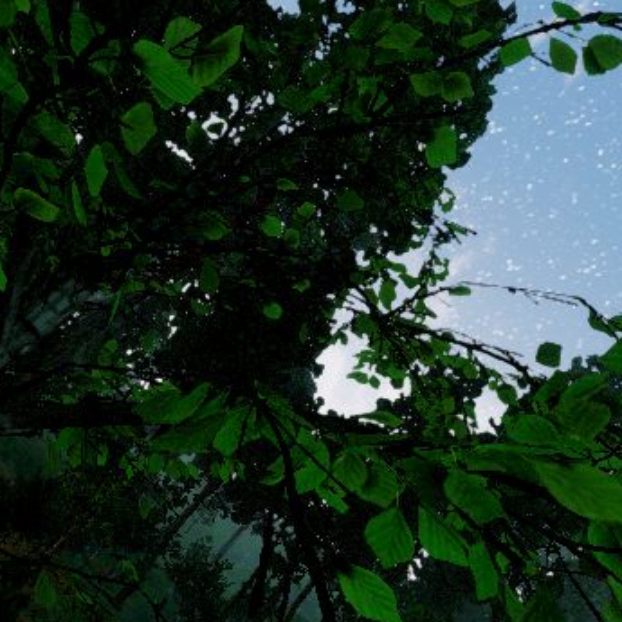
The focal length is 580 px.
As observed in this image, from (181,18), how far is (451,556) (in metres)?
2.79

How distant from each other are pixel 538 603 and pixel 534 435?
128 centimetres

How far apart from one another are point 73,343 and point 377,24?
112 ft

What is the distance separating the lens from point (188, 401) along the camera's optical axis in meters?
3.18

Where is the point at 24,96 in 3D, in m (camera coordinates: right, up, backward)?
(-1.72, 1.28, -3.28)

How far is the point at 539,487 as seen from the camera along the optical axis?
4.04 meters

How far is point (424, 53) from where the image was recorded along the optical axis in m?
4.09

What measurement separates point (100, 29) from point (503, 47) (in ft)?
8.82

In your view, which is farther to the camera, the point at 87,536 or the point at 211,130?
the point at 87,536

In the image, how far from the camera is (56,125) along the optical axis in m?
3.42

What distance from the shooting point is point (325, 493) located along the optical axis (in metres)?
3.48

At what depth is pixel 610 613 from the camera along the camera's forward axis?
13.1 ft

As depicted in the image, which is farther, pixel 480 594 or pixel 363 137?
pixel 363 137

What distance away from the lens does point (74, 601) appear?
27187 mm

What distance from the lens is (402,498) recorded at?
5239 centimetres

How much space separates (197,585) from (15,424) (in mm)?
47737

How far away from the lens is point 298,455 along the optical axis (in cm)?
239

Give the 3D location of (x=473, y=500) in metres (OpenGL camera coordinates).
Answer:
(0.56, -0.67, -2.10)

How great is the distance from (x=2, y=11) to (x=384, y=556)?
9.89 feet

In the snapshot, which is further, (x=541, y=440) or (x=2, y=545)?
(x=2, y=545)

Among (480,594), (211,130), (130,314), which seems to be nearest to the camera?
(480,594)

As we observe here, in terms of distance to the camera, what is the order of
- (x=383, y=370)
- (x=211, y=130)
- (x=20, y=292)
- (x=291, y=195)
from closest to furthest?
(x=20, y=292)
(x=211, y=130)
(x=383, y=370)
(x=291, y=195)

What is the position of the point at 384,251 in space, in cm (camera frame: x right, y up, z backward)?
(532, 447, -4440)
